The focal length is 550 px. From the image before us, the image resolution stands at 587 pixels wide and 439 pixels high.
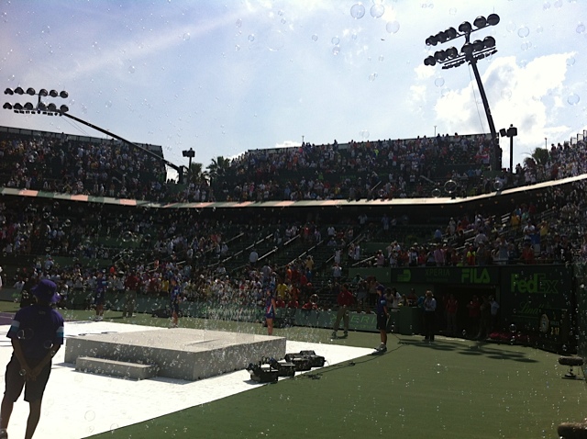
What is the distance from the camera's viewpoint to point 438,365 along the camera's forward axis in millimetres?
12977

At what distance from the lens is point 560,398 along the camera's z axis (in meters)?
9.38

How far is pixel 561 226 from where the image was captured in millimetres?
19172

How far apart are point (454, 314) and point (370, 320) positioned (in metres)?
3.13

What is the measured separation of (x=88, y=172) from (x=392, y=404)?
35.6 m

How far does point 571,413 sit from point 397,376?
3.79 meters

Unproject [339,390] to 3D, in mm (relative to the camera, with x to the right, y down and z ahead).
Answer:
(813, 3003, 9688)

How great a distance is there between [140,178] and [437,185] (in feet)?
75.3

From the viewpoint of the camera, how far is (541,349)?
16625 mm

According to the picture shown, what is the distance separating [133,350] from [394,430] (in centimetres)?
586

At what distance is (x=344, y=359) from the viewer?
1349cm

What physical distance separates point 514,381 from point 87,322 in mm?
15371

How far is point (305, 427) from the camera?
718 centimetres

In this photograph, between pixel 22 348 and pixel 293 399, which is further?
pixel 293 399

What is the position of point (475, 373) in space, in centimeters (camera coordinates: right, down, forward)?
(398, 336, 1208)

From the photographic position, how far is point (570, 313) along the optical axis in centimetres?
1571

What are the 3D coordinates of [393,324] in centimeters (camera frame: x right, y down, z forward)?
(375, 392, 2062)

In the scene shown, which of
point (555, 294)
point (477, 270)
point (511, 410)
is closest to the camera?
point (511, 410)

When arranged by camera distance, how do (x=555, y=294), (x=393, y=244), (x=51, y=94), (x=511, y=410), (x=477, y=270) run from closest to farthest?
(x=511, y=410), (x=555, y=294), (x=477, y=270), (x=393, y=244), (x=51, y=94)

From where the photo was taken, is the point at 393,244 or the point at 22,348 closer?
the point at 22,348

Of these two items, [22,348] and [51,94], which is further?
[51,94]

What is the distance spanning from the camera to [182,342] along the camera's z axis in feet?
38.3

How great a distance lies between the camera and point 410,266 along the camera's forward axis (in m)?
22.9
